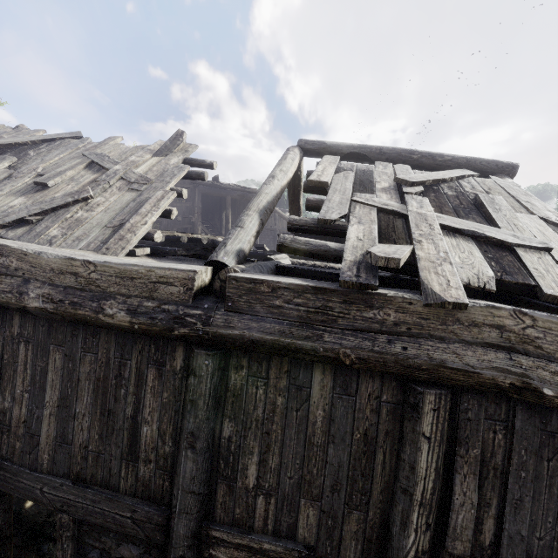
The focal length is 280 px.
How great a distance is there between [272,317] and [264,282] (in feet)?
1.30

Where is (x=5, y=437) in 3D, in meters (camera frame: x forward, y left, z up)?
(3.77, 3.69, -2.14)

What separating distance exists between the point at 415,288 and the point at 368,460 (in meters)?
2.95

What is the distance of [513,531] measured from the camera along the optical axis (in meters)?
2.66

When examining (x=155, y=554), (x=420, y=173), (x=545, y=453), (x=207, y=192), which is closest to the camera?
(x=545, y=453)

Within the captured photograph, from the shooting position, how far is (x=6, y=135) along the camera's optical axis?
26.2 feet

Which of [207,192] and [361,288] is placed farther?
[207,192]

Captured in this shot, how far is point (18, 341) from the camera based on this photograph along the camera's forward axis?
146 inches

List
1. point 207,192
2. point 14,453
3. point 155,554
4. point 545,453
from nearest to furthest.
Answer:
1. point 545,453
2. point 155,554
3. point 14,453
4. point 207,192

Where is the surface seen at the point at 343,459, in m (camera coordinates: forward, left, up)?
(2.96, -0.68, -1.91)

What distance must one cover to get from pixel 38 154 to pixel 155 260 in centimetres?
562

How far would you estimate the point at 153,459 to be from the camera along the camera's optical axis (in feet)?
11.1

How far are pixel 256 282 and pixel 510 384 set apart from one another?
2.59 meters

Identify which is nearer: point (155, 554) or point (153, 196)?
point (155, 554)

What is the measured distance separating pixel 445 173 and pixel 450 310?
14.0 ft

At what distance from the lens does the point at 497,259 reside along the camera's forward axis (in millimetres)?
3240

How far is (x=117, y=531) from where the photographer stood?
11.3 feet

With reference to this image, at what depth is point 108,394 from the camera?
3463mm

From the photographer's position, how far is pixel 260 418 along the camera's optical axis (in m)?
3.09

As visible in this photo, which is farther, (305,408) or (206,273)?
(206,273)

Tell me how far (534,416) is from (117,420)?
4488 millimetres

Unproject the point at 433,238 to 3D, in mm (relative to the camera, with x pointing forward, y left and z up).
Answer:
(3439, -1908, 500)

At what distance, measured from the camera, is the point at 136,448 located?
3410mm
